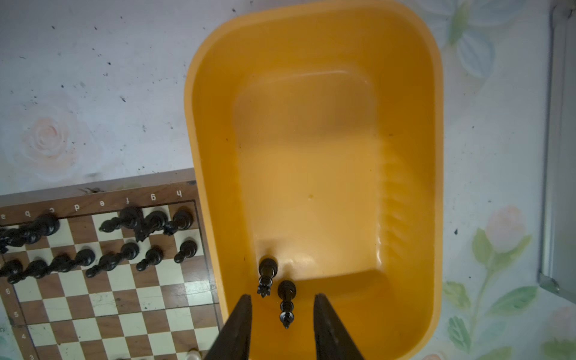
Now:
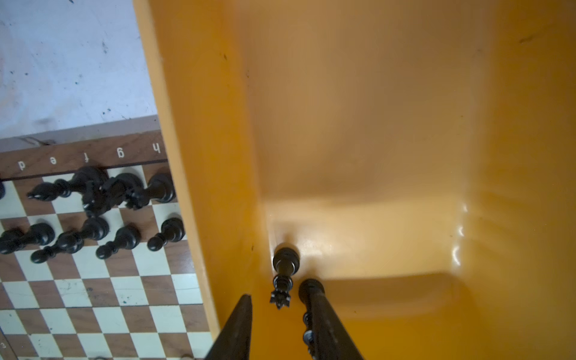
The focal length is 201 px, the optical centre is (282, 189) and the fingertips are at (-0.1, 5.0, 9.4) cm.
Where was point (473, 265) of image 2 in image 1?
[388, 263]
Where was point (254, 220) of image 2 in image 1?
[246, 240]
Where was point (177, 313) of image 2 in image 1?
[187, 314]
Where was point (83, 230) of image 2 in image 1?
[123, 252]
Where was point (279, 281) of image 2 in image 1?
[263, 280]
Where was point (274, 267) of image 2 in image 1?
[260, 272]
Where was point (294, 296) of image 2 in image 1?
[273, 291]
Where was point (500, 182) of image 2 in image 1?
[392, 209]
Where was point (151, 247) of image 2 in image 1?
[177, 262]
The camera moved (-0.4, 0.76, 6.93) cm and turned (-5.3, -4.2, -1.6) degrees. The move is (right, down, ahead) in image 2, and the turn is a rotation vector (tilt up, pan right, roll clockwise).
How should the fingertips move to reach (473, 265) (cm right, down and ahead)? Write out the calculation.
In image 1: (388, 263)
Lens distortion: small
Without the rotation = (388, 263) rotated by (5.3, 4.2, 1.6) degrees = (402, 248)
Parallax in x = 402 − 473 = -71 px
Pixels from centre = 402 − 282 = 120 px
Depth = (focal length × move right − pixels from centre × move ahead) ÷ parallax = (201 × (-0.4) − 120 × 6.93) ÷ (-71) = (-80.4 − 831.6) ÷ (-71) = -912 ÷ (-71) = 12.8 cm
Right of the camera ≈ 12.2 cm
Down from the camera ≈ 4.5 cm
Offset = (right, down, depth) − fingertips = (12.2, 4.5, 12.8) − (-0.1, 5.0, 9.4) = (12.3, -0.5, 3.4) cm
If I closed now, would that point be between the fingertips? no
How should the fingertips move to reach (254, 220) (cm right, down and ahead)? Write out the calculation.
In image 1: (246, 240)
Lens distortion: small
Without the rotation = (246, 240) rotated by (5.3, 4.2, 1.6) degrees = (260, 219)
Parallax in x = 260 − 254 = 6 px, too small to triangulate
Depth by eye ≈ 13.5 cm
Right of the camera = (x − centre x) × depth ÷ focal length = (254 − 282) × 13.5 ÷ 201 = -1.9 cm
Down from the camera = (y − centre y) × depth ÷ focal length = (220 − 189) × 13.5 ÷ 201 = 2.1 cm
Offset = (right, down, depth) − fingertips = (-1.9, 2.1, 13.5) − (-0.1, 5.0, 9.4) = (-1.8, -2.9, 4.1) cm
If I closed now, would that point be between the fingertips? no
